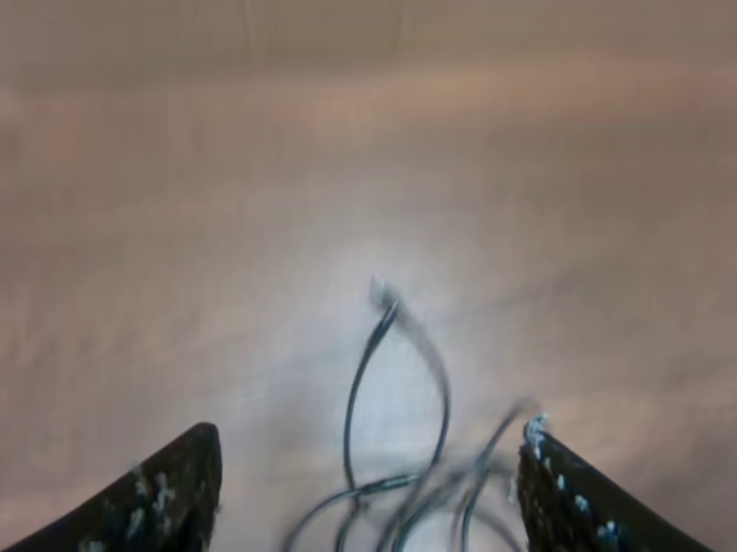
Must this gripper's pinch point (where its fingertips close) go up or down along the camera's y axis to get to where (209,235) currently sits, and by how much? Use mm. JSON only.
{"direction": "up", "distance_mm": 71}

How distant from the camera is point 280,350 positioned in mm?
428

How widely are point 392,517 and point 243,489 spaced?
12.0 cm

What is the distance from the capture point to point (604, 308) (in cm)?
46.7

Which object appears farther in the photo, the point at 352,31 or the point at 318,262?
the point at 352,31

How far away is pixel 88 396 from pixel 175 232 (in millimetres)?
155

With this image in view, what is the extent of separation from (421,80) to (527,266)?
22.8cm

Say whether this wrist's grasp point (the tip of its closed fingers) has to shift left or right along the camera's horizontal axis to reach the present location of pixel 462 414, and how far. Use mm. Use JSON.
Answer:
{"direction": "right", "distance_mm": 80}

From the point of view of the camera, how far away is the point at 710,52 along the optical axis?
581 millimetres

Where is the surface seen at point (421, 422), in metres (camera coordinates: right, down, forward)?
(0.045, 0.124, 0.420)

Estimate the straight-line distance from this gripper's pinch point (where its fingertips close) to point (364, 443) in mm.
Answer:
333

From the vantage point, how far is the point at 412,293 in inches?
17.90

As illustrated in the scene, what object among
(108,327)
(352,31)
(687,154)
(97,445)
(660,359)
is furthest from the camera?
(687,154)

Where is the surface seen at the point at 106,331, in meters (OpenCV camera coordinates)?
(-0.220, 0.047, 0.421)

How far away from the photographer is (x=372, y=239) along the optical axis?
0.468 m

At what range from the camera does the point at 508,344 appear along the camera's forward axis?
0.448 meters

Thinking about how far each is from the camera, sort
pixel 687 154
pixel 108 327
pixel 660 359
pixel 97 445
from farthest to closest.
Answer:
pixel 687 154, pixel 660 359, pixel 108 327, pixel 97 445

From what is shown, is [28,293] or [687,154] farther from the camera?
[687,154]

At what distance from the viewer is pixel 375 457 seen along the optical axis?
40.8 cm

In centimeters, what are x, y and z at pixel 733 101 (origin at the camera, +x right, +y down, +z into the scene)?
(41.9, -20.0, 56.0)

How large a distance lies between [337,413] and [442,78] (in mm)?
363

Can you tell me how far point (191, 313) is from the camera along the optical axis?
17.00 inches

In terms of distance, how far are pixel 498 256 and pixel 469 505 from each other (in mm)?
221

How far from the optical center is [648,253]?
19.27 inches

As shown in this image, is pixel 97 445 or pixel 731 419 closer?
pixel 97 445

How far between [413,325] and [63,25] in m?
0.401

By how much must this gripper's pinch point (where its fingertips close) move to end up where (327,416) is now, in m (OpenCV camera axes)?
(-0.034, 0.083, 0.320)
